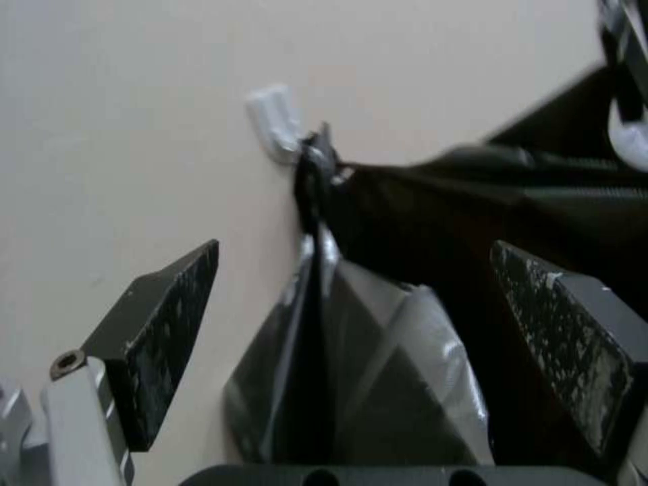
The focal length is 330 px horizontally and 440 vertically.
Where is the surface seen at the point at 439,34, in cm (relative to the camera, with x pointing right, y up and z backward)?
(16.8, 23.0, -48.0)

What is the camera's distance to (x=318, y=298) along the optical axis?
264mm

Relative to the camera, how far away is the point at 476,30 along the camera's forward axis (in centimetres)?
55.2

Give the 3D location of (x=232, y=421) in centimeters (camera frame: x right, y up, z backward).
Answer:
(-6.4, -9.4, -23.3)

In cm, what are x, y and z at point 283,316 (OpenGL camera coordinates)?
(-3.1, -4.2, -25.4)

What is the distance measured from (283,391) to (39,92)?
0.21 meters

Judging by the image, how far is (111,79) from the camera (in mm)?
230

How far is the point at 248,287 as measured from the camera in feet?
0.88

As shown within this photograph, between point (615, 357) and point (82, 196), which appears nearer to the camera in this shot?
point (615, 357)

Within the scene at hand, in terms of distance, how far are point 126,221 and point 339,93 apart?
22.5 centimetres

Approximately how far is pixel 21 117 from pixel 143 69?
7.7 cm

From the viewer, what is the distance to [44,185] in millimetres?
203

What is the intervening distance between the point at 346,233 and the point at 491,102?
41.7 centimetres

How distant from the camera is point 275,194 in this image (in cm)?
29.1

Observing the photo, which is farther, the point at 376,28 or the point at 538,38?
the point at 538,38

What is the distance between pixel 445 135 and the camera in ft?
1.51

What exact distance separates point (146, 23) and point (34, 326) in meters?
0.17

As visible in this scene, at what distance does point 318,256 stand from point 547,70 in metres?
0.73

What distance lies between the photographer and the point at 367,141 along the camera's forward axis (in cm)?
36.7

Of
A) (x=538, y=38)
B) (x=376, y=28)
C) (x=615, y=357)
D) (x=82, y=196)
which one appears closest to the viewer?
(x=615, y=357)

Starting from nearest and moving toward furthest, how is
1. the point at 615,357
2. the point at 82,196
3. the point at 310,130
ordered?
the point at 615,357 < the point at 82,196 < the point at 310,130

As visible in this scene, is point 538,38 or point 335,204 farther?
point 538,38

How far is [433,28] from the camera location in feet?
1.55
